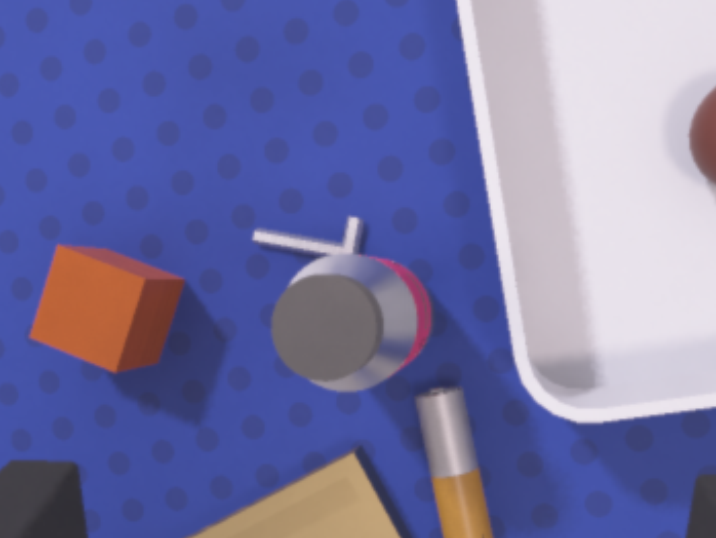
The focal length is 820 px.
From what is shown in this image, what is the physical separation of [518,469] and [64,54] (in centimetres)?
24.9

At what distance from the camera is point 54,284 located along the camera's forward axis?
1.008 feet

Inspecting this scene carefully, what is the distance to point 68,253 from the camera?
0.306 metres

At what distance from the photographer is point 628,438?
0.991ft

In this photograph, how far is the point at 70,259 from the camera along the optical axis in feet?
1.004

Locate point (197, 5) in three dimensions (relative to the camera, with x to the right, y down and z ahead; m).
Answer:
(-0.064, -0.104, 0.337)

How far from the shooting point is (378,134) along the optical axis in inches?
12.69

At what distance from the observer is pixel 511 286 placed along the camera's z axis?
0.258 metres

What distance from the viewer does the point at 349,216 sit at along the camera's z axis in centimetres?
32.4

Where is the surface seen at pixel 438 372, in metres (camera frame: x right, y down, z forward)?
(0.031, 0.040, 0.316)

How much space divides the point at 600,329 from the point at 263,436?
13.8 centimetres

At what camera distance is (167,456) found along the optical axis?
0.337 metres
